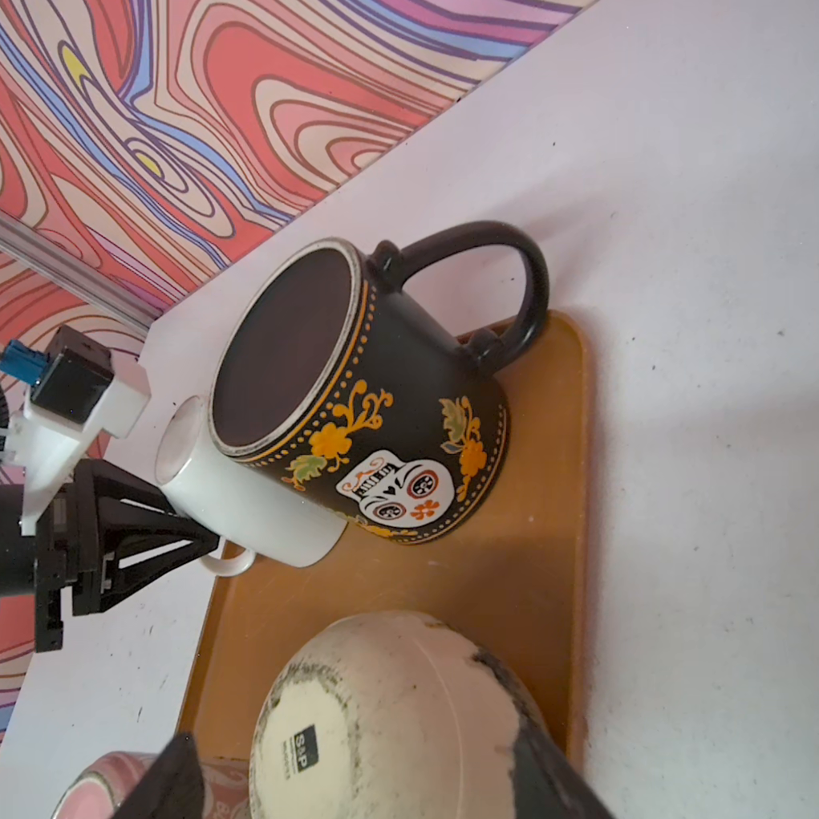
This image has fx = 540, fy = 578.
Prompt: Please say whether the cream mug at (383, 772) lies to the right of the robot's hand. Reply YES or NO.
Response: YES

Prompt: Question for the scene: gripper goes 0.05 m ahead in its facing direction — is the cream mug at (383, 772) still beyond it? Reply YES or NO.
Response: NO

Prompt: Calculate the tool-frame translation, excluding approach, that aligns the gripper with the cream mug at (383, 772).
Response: right by 0.012 m, then down by 0.055 m

